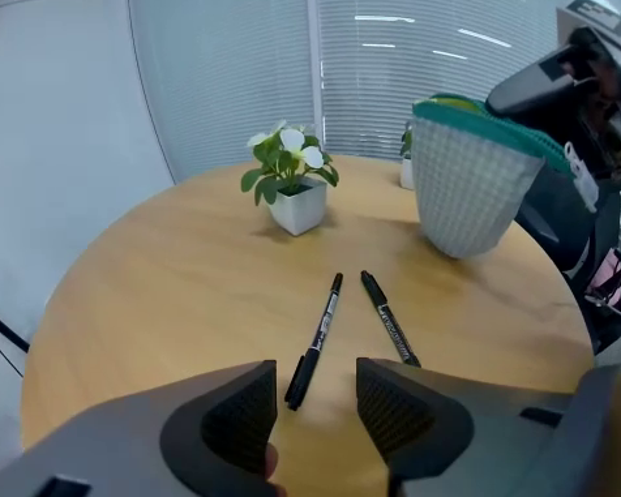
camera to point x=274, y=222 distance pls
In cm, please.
32.2 cm
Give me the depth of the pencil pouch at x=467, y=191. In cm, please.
15.0 cm
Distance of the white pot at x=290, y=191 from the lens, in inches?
10.5 in
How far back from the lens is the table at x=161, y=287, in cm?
22.6 cm
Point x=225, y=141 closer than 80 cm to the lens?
no
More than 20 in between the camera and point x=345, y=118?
yes
